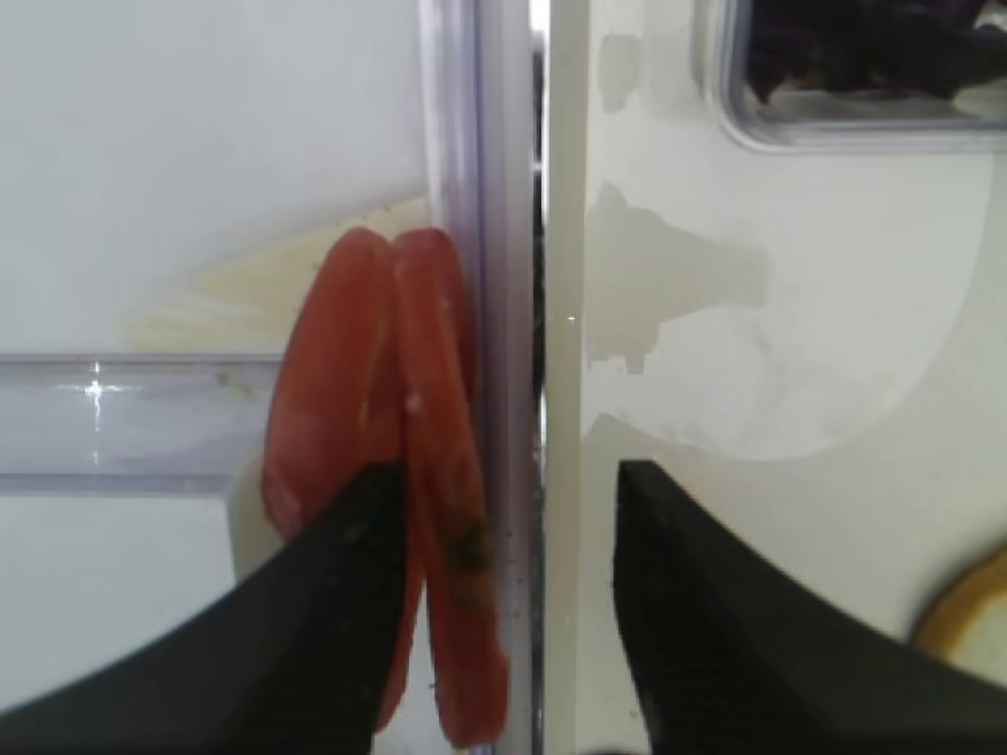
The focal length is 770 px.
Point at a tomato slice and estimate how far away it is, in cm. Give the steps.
Pixel: (435, 345)
Opposite edges: (415, 492), (481, 485)
Span in the image = sqrt((481 - 415)^2 + (492 - 485)^2) = 66 px
True span ≈ 1.0 cm
Distance from the camera = focal length * true span / span in the image = 770 * 1.0 / 66 = 11.7 cm
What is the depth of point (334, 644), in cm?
7.8
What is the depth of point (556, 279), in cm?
16.6
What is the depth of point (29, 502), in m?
0.191
